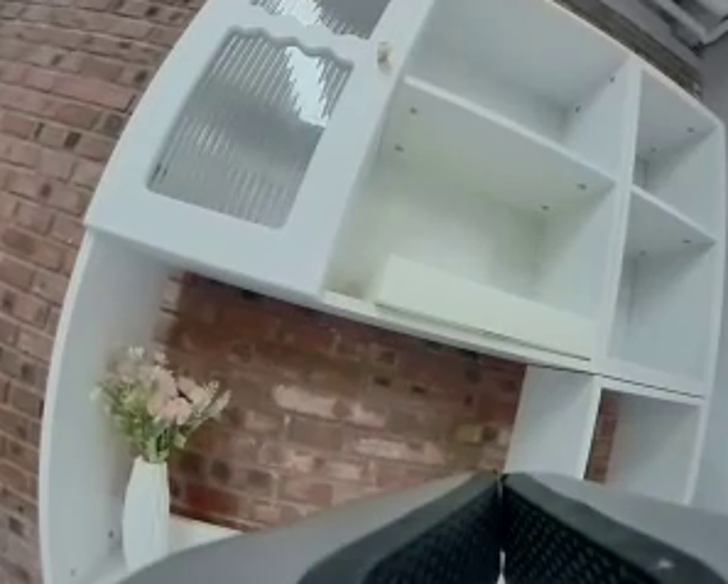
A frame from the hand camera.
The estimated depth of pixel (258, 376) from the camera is 73.5cm.
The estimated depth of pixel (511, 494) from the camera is 8.9cm.
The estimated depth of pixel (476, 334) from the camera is 45.1cm.
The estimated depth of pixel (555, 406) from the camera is 54.6cm.
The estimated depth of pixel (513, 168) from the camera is 59.2cm.
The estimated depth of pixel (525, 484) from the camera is 8.7cm.
